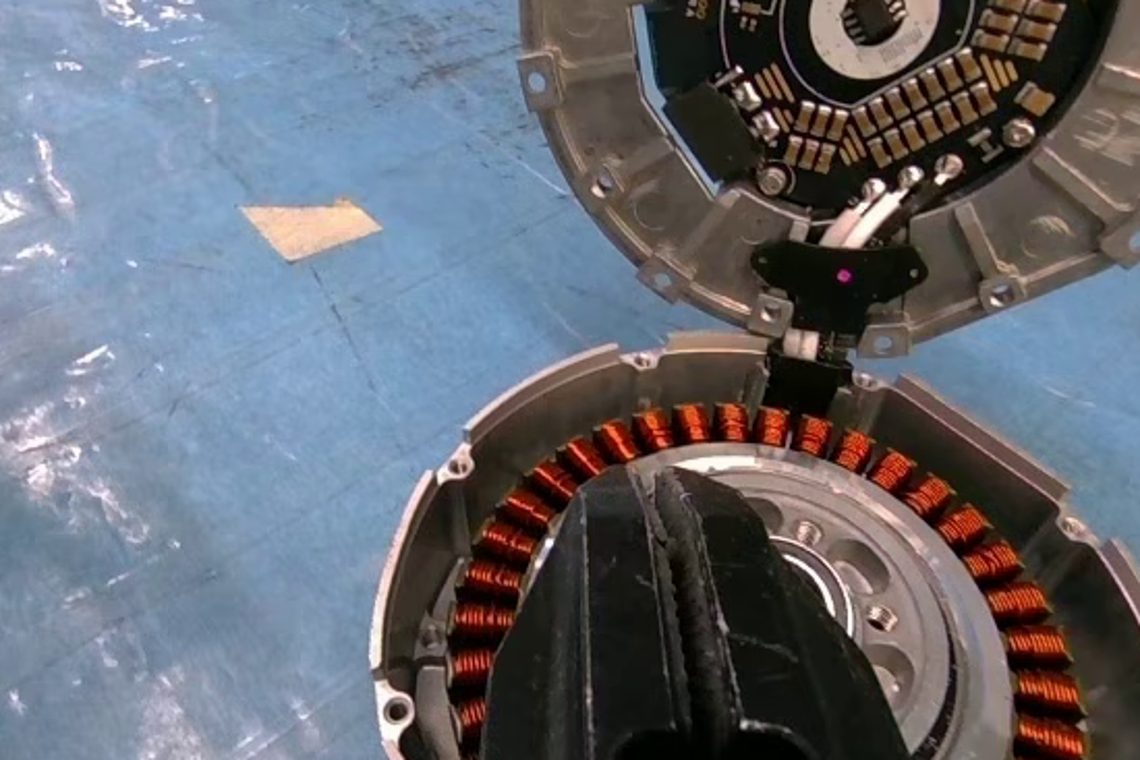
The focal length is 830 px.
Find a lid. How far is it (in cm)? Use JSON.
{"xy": [738, 65], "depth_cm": 11.4}
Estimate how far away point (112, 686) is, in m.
0.12
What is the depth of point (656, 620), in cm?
6.6
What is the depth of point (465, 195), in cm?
21.1
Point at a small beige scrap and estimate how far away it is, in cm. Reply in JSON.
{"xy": [301, 235], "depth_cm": 20.0}
